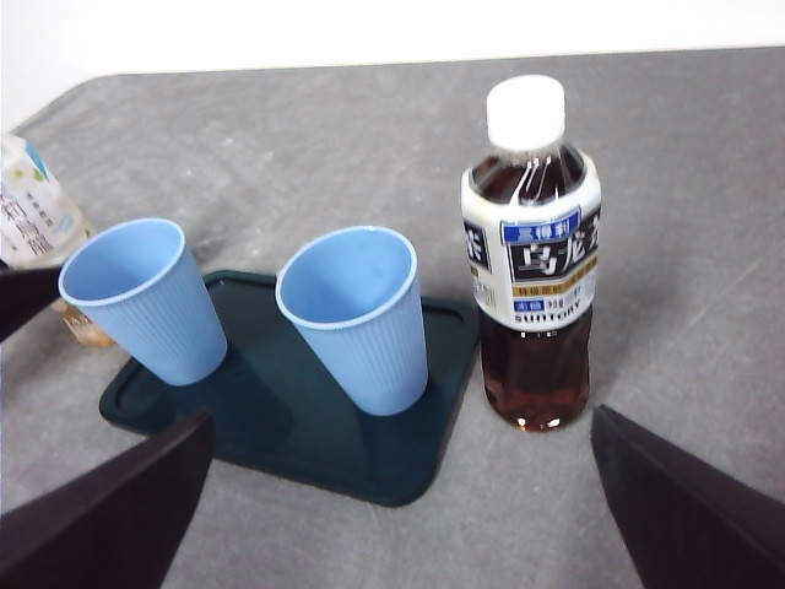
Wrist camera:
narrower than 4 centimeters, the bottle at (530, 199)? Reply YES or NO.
NO
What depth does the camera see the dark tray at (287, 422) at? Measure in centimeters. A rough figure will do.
38 centimeters
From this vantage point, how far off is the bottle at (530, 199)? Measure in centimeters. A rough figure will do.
22 centimeters
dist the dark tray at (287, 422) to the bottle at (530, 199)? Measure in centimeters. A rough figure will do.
24 centimeters
